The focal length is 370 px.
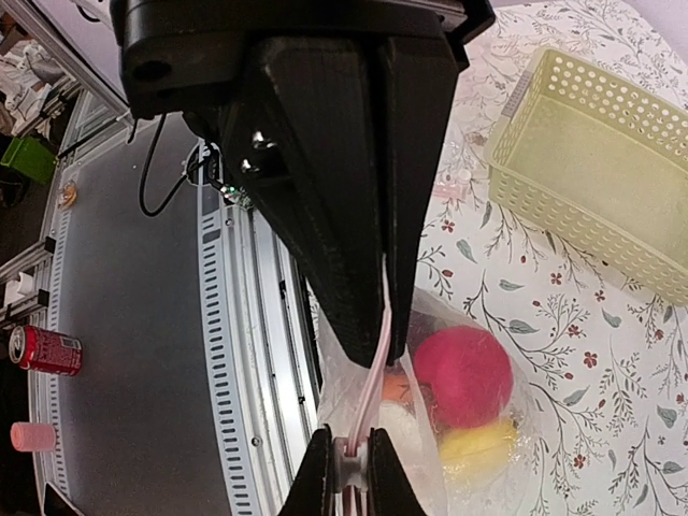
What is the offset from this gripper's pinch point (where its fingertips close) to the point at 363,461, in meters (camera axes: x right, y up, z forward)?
(0.003, 0.002, -0.013)

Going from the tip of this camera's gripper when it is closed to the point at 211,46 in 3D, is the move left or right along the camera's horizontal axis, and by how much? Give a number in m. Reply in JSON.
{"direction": "left", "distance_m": 0.026}

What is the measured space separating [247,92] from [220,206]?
44.1 cm

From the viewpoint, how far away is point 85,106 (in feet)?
2.442

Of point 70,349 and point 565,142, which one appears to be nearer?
point 565,142

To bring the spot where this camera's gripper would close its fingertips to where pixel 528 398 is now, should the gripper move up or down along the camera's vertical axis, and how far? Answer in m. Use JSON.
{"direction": "down", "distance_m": 0.087}

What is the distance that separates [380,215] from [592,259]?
366 millimetres

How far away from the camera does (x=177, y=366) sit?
41.4 cm

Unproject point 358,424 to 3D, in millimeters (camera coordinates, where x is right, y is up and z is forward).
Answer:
(3, -42, 85)

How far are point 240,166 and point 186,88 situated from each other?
0.029 metres

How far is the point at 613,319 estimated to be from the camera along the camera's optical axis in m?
0.310

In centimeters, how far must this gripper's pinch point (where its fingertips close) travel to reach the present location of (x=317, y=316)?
30.0

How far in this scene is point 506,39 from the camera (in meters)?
0.467

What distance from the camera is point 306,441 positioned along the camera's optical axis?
0.348 meters

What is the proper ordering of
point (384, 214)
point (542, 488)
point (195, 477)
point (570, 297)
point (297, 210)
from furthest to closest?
point (195, 477) → point (570, 297) → point (542, 488) → point (297, 210) → point (384, 214)

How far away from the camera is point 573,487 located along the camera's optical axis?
0.264m

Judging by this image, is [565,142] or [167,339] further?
[167,339]

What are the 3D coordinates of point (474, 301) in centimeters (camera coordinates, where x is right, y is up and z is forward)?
(13.2, -4.6, 35.7)

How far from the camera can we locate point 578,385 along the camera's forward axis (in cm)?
29.9

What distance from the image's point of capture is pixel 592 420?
0.283 meters

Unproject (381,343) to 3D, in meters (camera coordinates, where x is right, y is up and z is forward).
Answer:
(0.009, -0.022, 0.089)

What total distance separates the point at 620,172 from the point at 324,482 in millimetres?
473

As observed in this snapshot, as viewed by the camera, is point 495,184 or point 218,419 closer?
point 495,184

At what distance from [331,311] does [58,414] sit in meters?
0.637

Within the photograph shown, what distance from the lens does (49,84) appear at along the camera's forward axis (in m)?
0.821

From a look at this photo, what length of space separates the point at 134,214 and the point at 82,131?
0.416 meters

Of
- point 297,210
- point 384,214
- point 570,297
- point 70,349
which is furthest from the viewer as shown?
point 70,349
